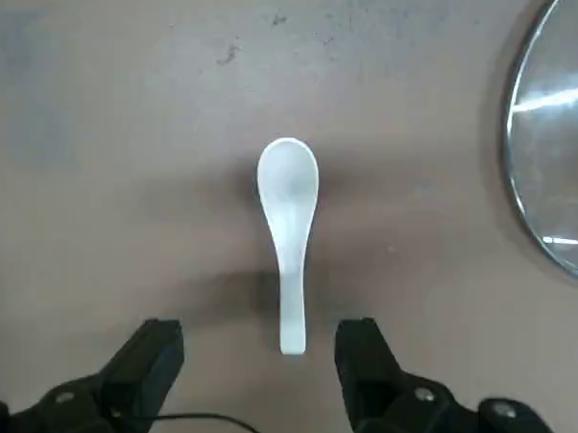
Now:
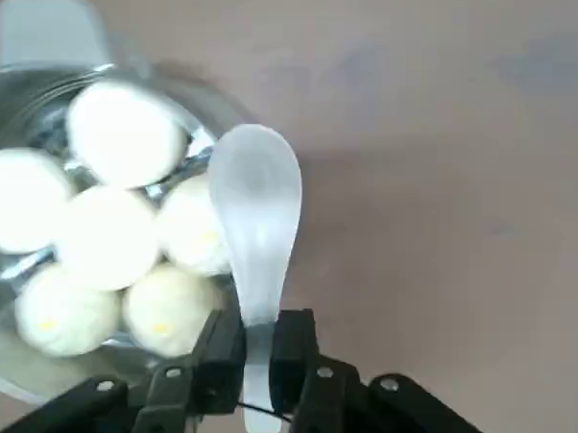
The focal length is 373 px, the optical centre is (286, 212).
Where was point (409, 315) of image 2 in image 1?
out of view
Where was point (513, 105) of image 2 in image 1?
[318, 97]
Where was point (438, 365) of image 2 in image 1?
out of view
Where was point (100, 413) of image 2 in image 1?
on the gripper
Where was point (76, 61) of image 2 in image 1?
out of view
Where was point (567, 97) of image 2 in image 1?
[416, 77]
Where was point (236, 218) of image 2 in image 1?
moved
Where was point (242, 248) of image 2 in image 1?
moved
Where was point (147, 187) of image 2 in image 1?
out of view
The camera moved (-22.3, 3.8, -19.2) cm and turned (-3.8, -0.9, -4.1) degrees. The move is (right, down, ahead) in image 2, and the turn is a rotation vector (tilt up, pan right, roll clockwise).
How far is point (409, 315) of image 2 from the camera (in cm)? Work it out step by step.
Same point in image 1: out of view, so can't triangulate
Depth by eye ≈ 47.9 cm
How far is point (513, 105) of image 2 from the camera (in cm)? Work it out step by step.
Same point in image 1: (318, 97)
Lens distortion: small
Without the rotation = (318, 97) rotated by (3.8, 0.9, 4.1) degrees = (334, 72)
Disparity in x = 334 − 513 = -179 px
Pixels from centre = 334 − 286 = 48 px
Depth = (focal length × move right − pixels from centre × move ahead) / disparity = (373 × (-22.3) − 48 × (-19.2)) / (-179) = (-8317.9 − (-921.6)) / (-179) = -7396.3 / (-179) = 41.3 cm
